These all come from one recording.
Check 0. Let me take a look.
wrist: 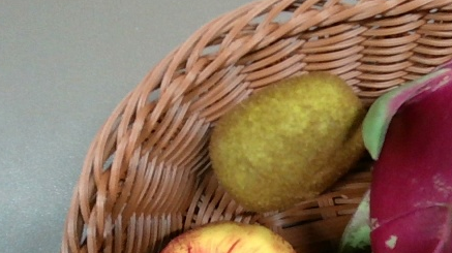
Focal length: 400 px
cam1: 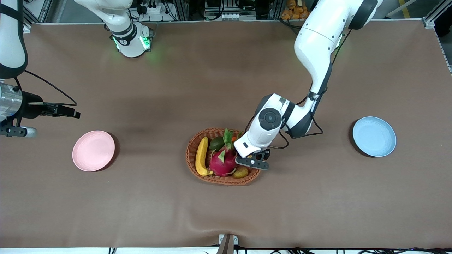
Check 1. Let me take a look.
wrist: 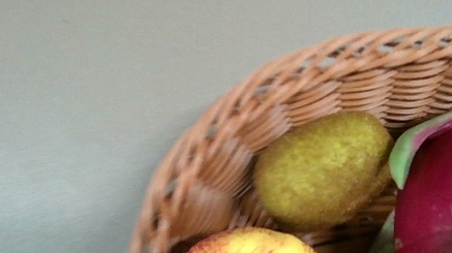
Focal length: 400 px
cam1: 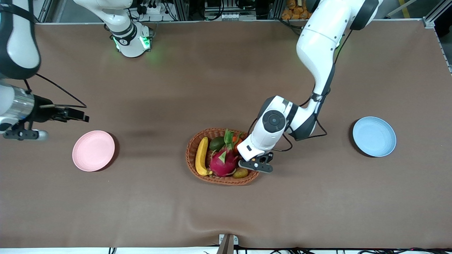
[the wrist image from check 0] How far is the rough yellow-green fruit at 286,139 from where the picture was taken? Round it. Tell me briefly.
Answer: The camera sees the rough yellow-green fruit at 286,139 at a depth of 15 centimetres.
